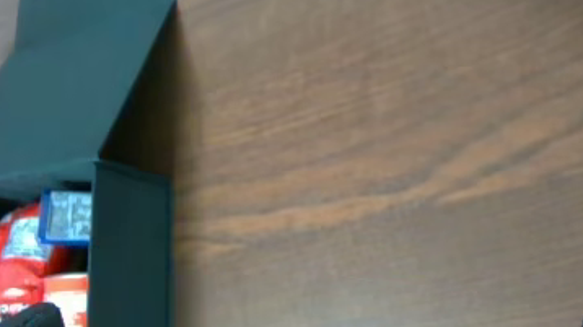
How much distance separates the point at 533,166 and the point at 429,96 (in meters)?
0.080

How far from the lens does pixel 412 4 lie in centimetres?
36.8

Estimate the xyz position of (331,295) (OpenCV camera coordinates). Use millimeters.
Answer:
(27, 86, 349)

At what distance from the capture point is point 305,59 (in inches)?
15.60

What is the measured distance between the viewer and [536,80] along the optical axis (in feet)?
1.053

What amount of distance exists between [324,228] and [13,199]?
0.831 ft

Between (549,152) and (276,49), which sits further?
(276,49)

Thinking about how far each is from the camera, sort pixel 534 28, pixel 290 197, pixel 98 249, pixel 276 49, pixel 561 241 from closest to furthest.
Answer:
pixel 561 241, pixel 534 28, pixel 98 249, pixel 290 197, pixel 276 49

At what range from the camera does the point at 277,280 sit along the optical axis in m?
0.368

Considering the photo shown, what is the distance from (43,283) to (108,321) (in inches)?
2.78

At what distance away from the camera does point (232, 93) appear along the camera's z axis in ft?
1.374

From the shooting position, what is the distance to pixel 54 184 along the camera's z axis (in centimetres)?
39.9

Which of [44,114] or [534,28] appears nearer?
[534,28]

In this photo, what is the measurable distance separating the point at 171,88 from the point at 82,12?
5.88 inches

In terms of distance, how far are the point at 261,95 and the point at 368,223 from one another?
132 mm

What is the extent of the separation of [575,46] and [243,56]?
239 mm

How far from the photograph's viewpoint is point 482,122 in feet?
1.081

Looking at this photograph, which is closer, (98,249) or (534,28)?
(534,28)

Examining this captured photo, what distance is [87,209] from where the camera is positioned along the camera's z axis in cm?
39.1

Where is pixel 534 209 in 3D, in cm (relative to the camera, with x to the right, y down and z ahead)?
(14.4, 2.7, 30.6)

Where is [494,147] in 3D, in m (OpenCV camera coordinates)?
(0.127, -0.010, 0.323)

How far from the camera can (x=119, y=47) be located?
44.5 centimetres

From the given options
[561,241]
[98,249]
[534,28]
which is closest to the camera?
[561,241]
